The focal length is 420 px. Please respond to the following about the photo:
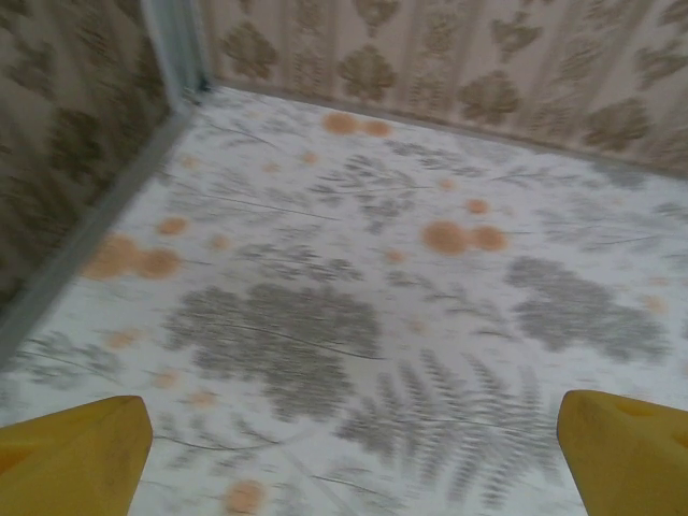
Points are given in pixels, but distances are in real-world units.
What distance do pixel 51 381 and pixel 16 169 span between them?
177 mm

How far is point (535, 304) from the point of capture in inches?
13.30

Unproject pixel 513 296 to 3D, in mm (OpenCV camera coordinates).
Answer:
(135, 31, 341)

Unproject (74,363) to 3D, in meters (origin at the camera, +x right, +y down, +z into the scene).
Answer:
(-0.186, 0.072, 0.282)

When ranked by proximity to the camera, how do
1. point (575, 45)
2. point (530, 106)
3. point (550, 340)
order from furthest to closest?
point (530, 106), point (575, 45), point (550, 340)

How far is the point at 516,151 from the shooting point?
0.455 meters

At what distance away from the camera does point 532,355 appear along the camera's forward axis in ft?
1.019

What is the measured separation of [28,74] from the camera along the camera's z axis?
12.69 inches

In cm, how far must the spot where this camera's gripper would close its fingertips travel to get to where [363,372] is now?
20.5

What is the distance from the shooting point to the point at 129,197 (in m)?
0.376

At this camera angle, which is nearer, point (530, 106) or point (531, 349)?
point (531, 349)

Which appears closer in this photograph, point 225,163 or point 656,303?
point 656,303

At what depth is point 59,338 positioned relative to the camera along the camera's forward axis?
0.292 m

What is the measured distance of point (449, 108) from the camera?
0.484 meters

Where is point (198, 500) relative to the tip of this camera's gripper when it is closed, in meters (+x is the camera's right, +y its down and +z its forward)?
(-0.088, 0.106, 0.147)

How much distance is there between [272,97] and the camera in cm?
48.3

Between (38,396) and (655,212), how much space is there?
544mm

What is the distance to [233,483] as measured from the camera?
247 mm

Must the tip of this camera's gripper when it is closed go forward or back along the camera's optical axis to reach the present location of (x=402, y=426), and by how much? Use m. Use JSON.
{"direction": "forward", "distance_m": 0.180}

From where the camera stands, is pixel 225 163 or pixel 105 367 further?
pixel 225 163

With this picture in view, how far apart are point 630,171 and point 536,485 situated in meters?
0.355

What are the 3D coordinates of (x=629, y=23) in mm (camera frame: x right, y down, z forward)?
(258, -216, 380)

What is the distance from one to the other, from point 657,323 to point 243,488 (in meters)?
0.336

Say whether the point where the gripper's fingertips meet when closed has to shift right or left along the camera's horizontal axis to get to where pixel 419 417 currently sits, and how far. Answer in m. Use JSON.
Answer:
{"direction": "right", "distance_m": 0.046}

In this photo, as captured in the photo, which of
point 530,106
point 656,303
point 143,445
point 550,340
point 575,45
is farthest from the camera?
point 530,106

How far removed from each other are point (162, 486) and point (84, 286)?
16.4 centimetres

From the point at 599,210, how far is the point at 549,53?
0.538 feet
